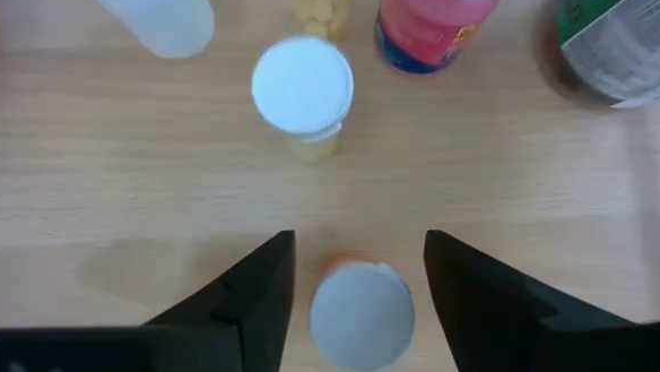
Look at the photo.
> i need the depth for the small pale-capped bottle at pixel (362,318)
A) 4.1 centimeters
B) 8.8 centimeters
B
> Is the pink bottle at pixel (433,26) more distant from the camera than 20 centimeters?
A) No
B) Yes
A
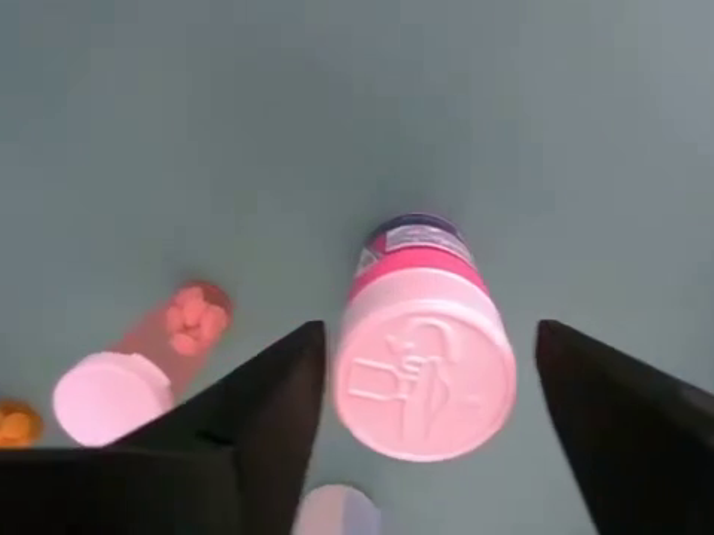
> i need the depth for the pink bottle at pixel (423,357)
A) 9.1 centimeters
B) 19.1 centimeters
A
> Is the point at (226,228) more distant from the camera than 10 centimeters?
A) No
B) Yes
B
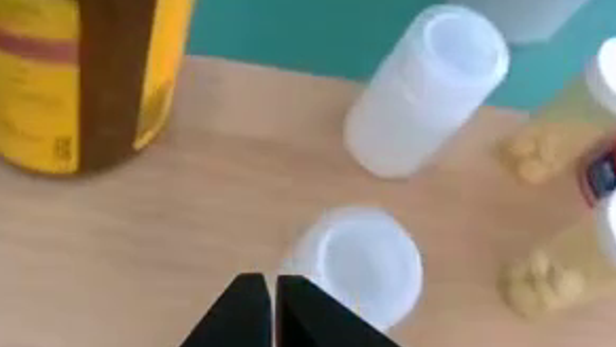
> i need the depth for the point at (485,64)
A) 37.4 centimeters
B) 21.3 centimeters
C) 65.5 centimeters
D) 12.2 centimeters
B
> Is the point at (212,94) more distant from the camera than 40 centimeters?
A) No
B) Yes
A
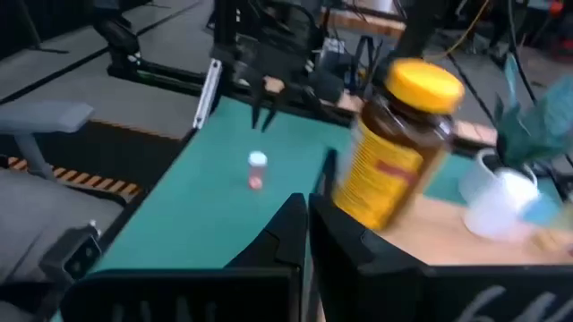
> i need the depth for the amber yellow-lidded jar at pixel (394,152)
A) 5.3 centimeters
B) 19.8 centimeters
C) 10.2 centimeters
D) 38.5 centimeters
B
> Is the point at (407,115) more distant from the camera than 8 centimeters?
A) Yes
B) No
A
